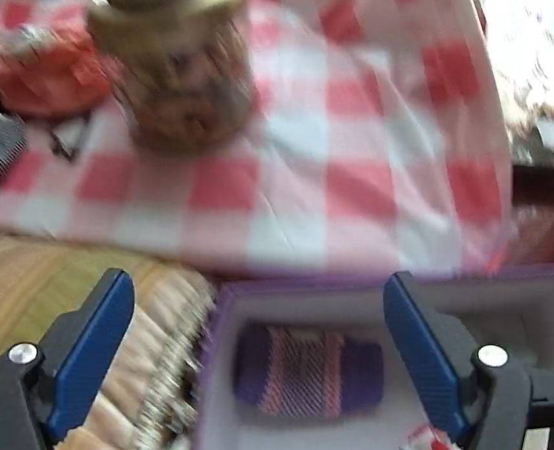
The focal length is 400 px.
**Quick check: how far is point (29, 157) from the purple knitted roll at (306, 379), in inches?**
It's about 13.9 inches.

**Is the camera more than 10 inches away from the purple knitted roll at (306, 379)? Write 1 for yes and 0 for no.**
1

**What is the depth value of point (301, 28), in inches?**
Around 17.5 inches.

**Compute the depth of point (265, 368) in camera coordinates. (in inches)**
Roughly 12.9 inches.

